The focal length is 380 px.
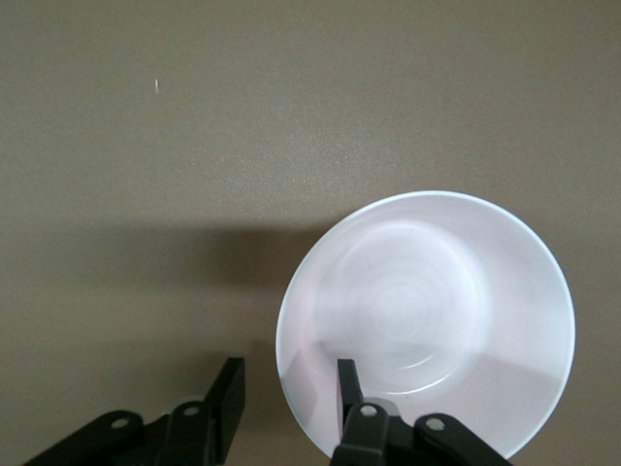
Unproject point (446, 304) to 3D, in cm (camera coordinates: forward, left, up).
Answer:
(19.2, -6.8, -3.4)

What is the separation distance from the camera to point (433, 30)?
0.18 m

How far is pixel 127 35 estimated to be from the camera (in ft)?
0.56

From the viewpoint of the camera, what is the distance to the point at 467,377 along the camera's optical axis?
7.41 inches

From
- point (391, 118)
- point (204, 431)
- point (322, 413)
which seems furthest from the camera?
point (391, 118)

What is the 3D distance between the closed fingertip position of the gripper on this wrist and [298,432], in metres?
0.05

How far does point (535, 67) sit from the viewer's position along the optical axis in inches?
7.29

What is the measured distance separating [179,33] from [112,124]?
5.3cm

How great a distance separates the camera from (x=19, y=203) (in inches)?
6.88

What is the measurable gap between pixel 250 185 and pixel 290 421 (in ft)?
0.40

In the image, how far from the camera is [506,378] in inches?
6.77

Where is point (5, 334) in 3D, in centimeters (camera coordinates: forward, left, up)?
(17.9, 14.8, -4.7)

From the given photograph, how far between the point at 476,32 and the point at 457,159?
2.44 inches

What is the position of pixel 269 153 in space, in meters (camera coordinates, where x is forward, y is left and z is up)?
(0.181, 0.021, 0.040)

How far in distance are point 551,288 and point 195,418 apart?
0.14 meters

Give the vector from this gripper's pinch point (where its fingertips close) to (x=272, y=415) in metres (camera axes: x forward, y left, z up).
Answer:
(0.026, 0.011, -0.028)

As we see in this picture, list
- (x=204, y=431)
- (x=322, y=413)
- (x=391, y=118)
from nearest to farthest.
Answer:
1. (x=204, y=431)
2. (x=322, y=413)
3. (x=391, y=118)

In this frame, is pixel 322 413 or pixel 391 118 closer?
pixel 322 413

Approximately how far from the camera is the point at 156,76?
174 millimetres

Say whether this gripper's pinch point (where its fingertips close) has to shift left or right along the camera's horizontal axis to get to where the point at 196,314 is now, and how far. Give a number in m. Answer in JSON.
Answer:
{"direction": "left", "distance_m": 0.047}

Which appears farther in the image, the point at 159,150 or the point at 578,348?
the point at 578,348

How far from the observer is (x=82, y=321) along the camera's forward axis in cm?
18.1

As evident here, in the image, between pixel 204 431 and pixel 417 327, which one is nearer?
pixel 204 431

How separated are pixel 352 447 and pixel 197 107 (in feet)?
0.51

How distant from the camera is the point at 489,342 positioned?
0.611ft

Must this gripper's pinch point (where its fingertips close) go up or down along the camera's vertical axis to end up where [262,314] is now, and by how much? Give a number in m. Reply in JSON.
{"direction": "up", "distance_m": 0.024}

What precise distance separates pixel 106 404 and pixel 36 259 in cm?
7.8
